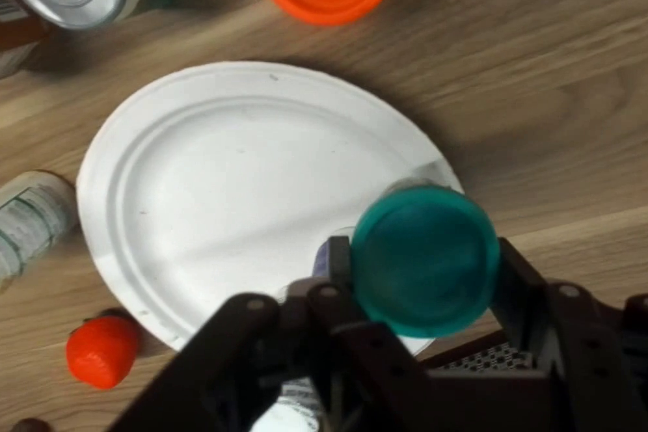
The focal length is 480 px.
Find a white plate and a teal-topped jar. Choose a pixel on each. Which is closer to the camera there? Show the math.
White plate: pixel (226, 179), depth ≈ 26.6 cm
Teal-topped jar: pixel (428, 254), depth ≈ 16.0 cm
Depths: 16.0 < 26.6
Answer: teal-topped jar
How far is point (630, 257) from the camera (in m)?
0.261
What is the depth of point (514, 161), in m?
0.243
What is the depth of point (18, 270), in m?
0.241
